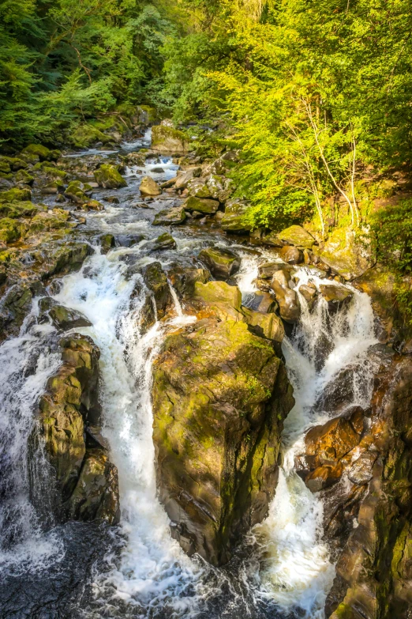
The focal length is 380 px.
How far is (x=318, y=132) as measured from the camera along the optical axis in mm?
10492

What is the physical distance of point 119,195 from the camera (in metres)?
17.4

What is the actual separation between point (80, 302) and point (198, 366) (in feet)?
15.2

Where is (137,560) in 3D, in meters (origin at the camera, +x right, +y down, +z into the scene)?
(-1.29, 4.71, 7.11)

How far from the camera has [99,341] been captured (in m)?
9.38

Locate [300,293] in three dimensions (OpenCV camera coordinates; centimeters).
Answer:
(260, -44, 1040)

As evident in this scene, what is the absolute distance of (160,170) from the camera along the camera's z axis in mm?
20969

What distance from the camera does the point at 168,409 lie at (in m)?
7.57

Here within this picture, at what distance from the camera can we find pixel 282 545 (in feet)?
23.7

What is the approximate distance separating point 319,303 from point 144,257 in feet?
17.4

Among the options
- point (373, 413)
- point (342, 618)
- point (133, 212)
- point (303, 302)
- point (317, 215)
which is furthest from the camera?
point (133, 212)

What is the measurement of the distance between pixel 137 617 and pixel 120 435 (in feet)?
10.9

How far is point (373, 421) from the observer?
8.12 meters

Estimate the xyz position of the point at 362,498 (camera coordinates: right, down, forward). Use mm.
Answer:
(2936, 3535, 7070)

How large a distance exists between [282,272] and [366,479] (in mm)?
5556

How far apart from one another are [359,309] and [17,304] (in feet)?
29.0

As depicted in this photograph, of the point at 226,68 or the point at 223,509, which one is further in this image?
the point at 226,68

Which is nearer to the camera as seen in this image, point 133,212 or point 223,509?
point 223,509

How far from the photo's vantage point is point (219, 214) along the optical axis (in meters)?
14.7

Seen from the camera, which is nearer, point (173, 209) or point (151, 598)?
point (151, 598)

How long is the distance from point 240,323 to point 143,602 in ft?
17.2

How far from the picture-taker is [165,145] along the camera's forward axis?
2562 cm

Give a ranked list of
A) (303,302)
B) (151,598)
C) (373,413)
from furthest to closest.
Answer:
(303,302), (373,413), (151,598)
